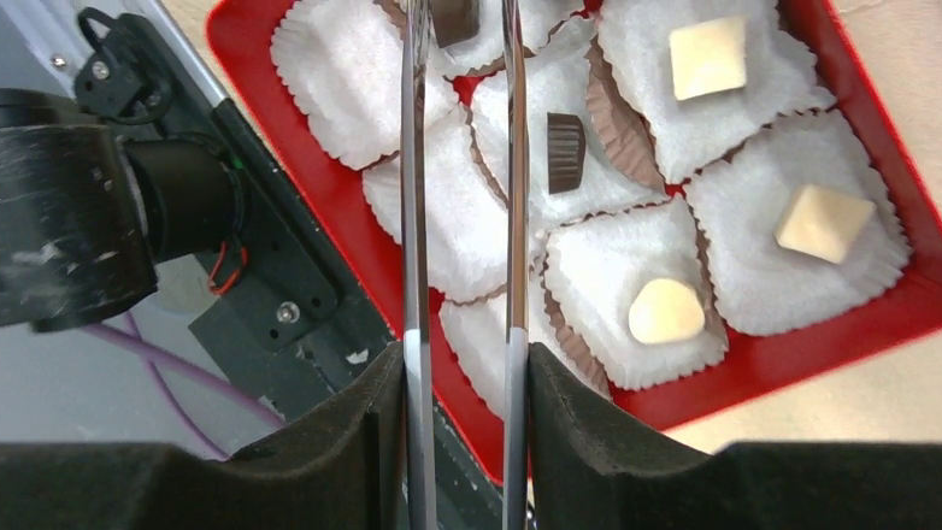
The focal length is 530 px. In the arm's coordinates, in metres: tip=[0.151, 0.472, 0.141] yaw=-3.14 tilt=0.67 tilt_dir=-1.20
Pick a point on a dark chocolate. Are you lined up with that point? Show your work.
Dark chocolate: at (461, 24)
Where the gripper would land, going straight down: (535, 266)
Offset right in the image ≈ -0.035 m
Offset up in the image ≈ 0.108 m
Image right, in the arm's axes = (cos(yaw), sin(yaw)) = (cos(-3.14), sin(-3.14)) = (-1.000, -0.002)
Image up, in the arm's axes = (-sin(yaw), cos(yaw)) = (0.002, -1.000)
Move = offset right × image right + offset up × image up = -0.035 × (-1.000, -0.002) + 0.108 × (0.002, -1.000) = (0.035, -0.108) m
Goal = tip + move = (0.151, 0.472) + (0.035, -0.108) = (0.186, 0.364) m
Length of the move = √(0.035² + (-0.108)²) = 0.114 m
Lined up (within 0.02 m)? 0.114 ≥ 0.02, so no
